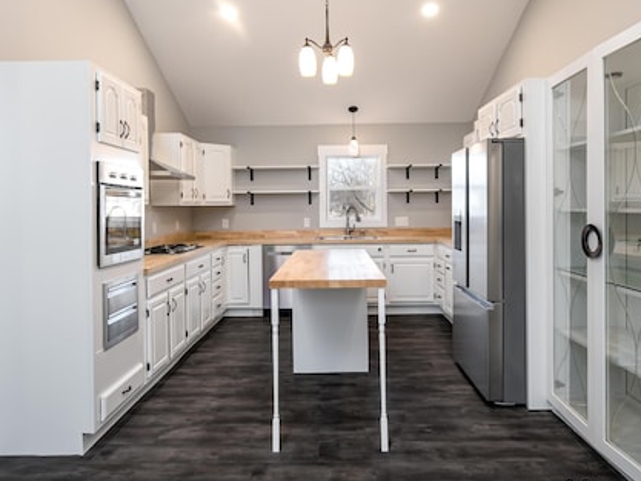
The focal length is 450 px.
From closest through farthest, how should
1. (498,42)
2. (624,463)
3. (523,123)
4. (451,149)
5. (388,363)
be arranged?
(624,463) < (523,123) < (388,363) < (498,42) < (451,149)

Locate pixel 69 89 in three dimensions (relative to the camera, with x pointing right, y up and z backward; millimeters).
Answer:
(-1304, 789, -2347)

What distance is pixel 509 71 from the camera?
4.52m

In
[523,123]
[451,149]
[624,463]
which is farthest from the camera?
[451,149]

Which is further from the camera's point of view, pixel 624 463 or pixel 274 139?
pixel 274 139

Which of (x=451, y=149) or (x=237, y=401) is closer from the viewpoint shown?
(x=237, y=401)

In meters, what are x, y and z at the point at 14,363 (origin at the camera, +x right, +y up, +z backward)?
(-1.58, -0.63, -2.43)

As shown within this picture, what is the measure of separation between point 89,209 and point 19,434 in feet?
4.00

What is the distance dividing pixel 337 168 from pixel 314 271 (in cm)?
336

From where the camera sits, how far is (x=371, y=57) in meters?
4.76

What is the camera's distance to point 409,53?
470 cm

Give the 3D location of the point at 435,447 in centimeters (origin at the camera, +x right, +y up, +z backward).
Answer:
(60, -108, -244)

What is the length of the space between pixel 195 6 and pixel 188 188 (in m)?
1.86

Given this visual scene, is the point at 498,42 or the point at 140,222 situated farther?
the point at 498,42

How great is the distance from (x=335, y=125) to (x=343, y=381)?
346 centimetres

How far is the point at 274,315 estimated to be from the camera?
2.48 m

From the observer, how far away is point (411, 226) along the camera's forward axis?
19.2 ft

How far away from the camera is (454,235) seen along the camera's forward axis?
146 inches

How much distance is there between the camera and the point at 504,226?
9.30 feet

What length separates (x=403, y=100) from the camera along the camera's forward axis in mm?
5404

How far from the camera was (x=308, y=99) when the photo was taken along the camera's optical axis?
5386 mm

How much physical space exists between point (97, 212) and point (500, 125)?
2.65 metres

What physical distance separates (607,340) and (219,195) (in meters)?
4.30
